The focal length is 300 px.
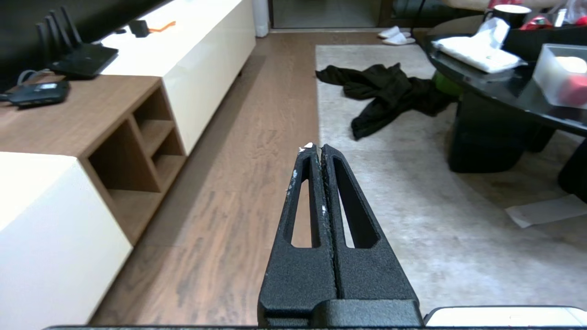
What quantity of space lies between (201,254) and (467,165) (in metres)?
0.951

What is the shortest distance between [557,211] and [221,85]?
1313mm

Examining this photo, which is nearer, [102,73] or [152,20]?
[102,73]

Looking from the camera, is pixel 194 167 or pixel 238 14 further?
pixel 238 14

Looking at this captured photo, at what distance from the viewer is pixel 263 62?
196.4cm

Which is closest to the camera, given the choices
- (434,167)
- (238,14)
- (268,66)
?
(434,167)

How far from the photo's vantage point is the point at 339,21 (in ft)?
8.216

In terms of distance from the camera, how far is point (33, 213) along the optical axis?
503 mm

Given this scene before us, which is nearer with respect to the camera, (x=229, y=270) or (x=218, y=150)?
(x=229, y=270)

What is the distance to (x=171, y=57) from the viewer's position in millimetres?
931

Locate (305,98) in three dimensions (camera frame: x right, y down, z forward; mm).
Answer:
(75, -362, 1577)

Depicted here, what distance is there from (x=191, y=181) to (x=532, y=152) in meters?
1.307

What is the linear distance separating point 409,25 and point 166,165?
2.299 m

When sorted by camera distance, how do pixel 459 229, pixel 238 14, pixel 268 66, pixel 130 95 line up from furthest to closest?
pixel 268 66, pixel 238 14, pixel 459 229, pixel 130 95

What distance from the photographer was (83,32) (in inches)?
45.38

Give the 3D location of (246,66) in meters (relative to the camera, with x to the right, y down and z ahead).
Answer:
(-0.284, -0.645, 1.931)

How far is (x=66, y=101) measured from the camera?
0.719 meters

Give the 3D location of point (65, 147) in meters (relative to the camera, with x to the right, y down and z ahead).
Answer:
(-0.434, -0.039, 0.584)

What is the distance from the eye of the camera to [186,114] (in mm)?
1020

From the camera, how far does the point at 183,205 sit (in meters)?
1.025

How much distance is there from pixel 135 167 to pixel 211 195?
29.2cm

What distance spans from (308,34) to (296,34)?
10.2 cm

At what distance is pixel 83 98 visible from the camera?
0.731 metres
